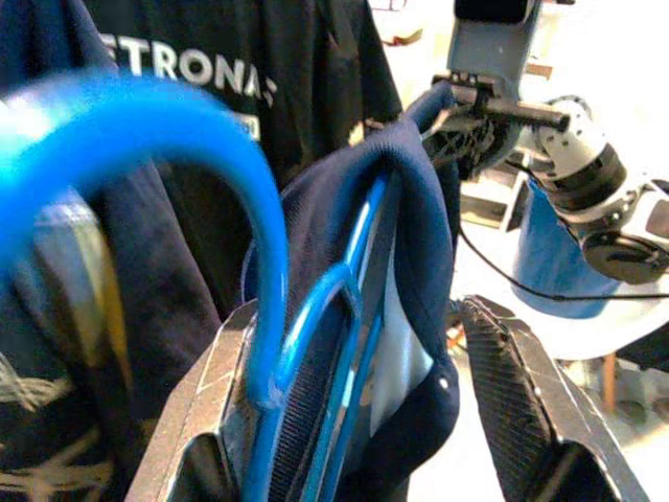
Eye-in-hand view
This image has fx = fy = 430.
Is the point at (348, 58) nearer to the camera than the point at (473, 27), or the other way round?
Pretty sure it's the point at (473, 27).
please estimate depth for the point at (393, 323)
About 0.204 m from the camera.
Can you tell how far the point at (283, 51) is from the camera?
Close to 0.471 m.
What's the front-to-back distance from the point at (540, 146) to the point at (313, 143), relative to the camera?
Around 0.230 m, I think.
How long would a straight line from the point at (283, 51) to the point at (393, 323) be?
Around 0.382 m, point to point.
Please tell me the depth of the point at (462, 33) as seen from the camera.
Depth: 0.229 m.
